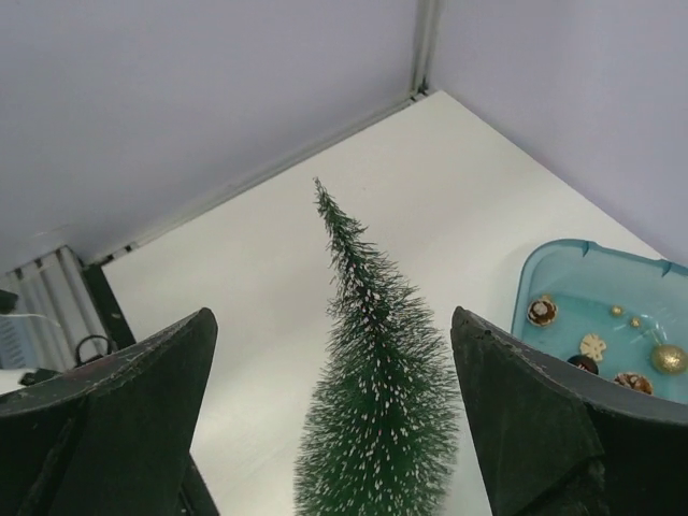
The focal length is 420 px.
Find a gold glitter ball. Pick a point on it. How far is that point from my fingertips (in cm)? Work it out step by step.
Where the fingertips would meet: pixel (333, 318), depth ~ 14.9 cm
Gold glitter ball: pixel (670, 359), depth ~ 52.0 cm
Forward = object depth - fingertip depth = 52.0 - 14.9 = 37.1 cm
Right of the fingertips ~ 41.1 cm
Down from the fingertips ~ 10.2 cm
Distance = sqrt(forward**2 + right**2 + down**2) = sqrt(37.1**2 + 41.1**2 + 10.2**2) = 56.3 cm
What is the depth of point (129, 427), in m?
0.087
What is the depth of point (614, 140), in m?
0.615
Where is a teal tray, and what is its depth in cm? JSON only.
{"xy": [588, 278], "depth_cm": 57.5}
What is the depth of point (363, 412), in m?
0.230
